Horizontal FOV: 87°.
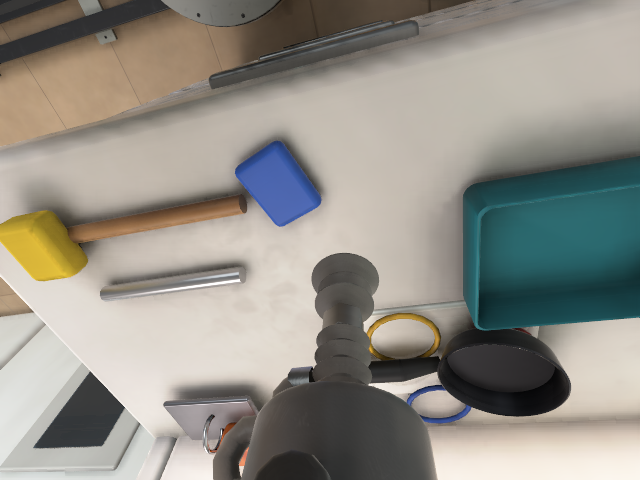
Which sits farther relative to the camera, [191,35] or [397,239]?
[191,35]

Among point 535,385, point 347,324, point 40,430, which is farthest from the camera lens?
point 40,430

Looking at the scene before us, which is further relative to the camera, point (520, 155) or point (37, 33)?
point (37, 33)

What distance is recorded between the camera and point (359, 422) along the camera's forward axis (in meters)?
0.060

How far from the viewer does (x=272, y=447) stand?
61 mm

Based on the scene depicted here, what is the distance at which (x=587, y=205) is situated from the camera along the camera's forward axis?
0.250 metres

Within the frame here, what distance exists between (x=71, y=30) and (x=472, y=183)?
1280 millimetres

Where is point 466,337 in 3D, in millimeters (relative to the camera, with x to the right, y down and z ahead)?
(136, 90, 310)

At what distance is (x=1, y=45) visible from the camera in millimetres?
1039

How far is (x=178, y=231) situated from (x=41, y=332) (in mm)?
1822

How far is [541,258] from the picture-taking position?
279mm

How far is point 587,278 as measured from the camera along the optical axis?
286 millimetres

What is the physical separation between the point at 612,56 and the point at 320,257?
0.238 metres

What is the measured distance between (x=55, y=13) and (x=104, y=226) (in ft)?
3.839

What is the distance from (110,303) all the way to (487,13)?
547mm

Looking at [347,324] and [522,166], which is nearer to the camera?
[347,324]

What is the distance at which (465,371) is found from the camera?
0.351 m

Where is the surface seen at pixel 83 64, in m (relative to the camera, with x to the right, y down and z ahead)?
(-0.770, -0.571, 1.087)

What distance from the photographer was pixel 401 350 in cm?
35.3

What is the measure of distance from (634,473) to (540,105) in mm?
405

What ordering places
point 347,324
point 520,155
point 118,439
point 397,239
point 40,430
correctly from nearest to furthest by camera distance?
point 347,324, point 520,155, point 397,239, point 118,439, point 40,430

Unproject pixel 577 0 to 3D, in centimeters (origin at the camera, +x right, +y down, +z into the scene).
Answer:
(15.3, -14.2, 19.8)

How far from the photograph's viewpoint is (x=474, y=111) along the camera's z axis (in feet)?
0.734
